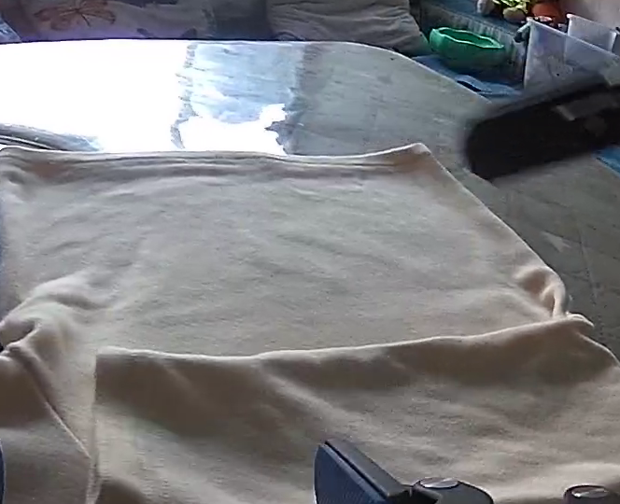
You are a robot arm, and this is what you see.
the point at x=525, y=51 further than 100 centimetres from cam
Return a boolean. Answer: true
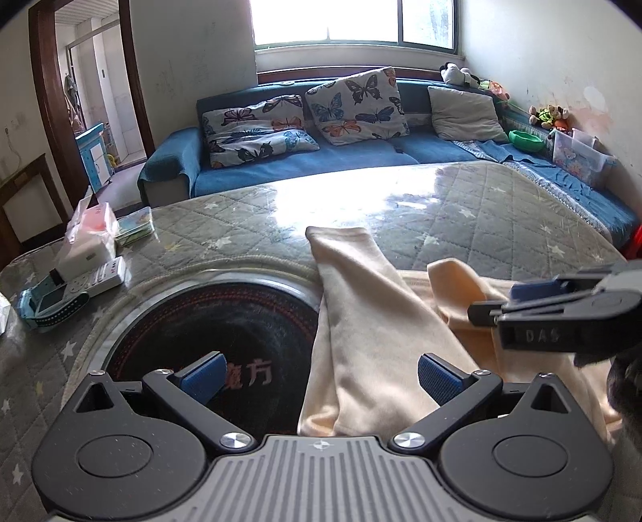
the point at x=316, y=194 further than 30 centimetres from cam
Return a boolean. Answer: true
